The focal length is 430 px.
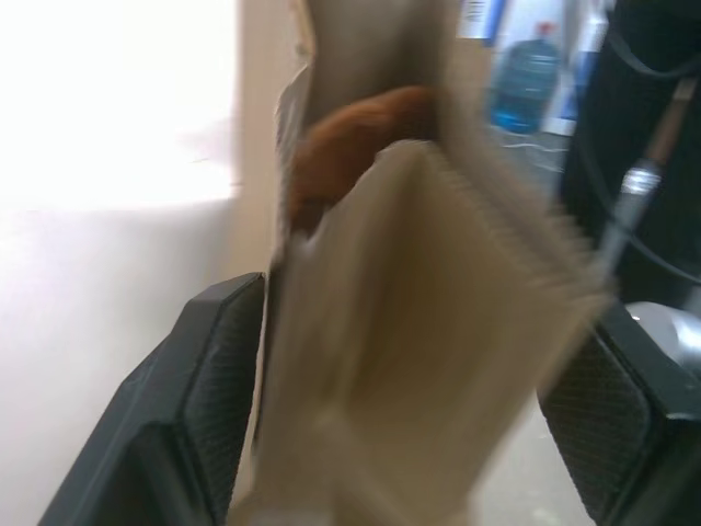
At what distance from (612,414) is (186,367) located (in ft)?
0.210

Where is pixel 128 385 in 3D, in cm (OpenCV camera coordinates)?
(-3.2, 1.7, 6.2)

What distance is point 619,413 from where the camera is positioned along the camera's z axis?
0.211 ft

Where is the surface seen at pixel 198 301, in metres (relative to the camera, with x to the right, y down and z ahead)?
(-0.027, 0.007, 0.078)

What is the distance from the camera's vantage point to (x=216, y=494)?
6.6cm

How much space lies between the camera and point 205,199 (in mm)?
244

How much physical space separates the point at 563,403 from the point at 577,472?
1.3cm

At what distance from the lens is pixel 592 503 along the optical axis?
72 mm

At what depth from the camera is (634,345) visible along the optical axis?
6.6 cm

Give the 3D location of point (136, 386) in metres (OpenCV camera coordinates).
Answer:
(-0.030, 0.017, 0.061)

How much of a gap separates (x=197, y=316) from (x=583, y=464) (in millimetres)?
70

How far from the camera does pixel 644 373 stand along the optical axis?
61 millimetres

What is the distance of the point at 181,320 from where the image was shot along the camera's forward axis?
73 mm

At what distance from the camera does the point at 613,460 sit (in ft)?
0.215

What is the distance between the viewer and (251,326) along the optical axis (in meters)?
0.083
